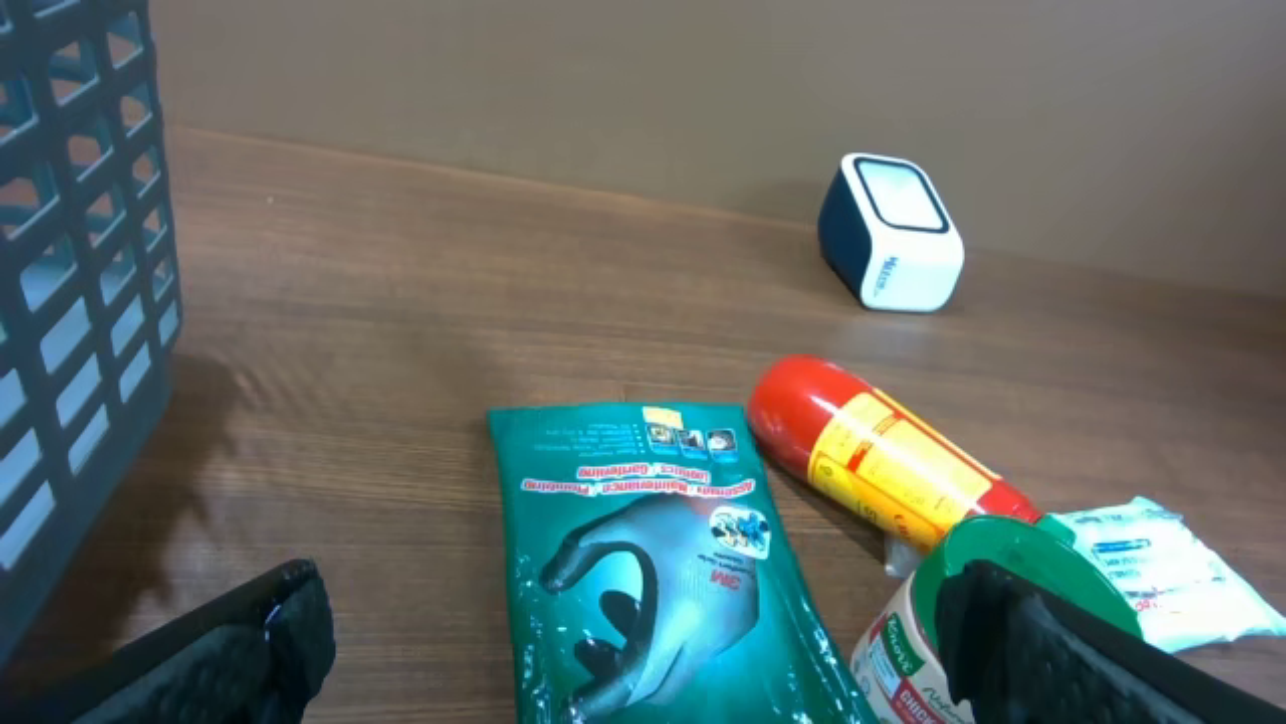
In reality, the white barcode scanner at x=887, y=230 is 12.0 cm wide.
